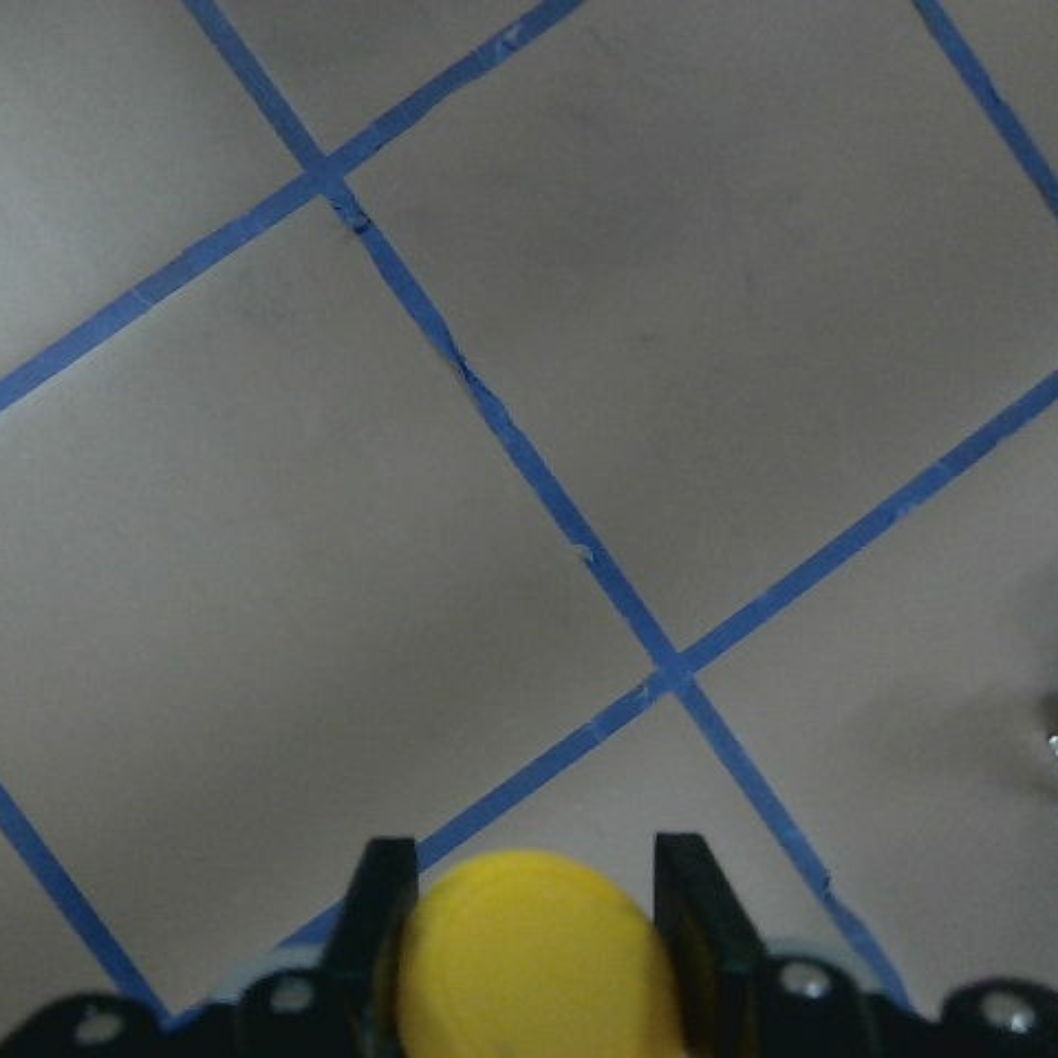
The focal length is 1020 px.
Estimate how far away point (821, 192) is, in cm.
40.8
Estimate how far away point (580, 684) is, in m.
0.402
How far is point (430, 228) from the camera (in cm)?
39.7
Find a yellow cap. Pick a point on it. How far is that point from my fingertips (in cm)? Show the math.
Where the fingertips would meet: at (530, 906), depth ≈ 16.0 cm
Yellow cap: at (530, 959), depth ≈ 12.9 cm
Ahead = object depth - fingertip depth = 12.9 - 16.0 = -3.1 cm
Right of the fingertips ≈ -0.2 cm
Down from the fingertips ≈ -0.5 cm
Total distance = sqrt(ahead^2 + right^2 + down^2) = sqrt((-3.1)^2 + (-0.2)^2 + (-0.5)^2) = 3.1 cm
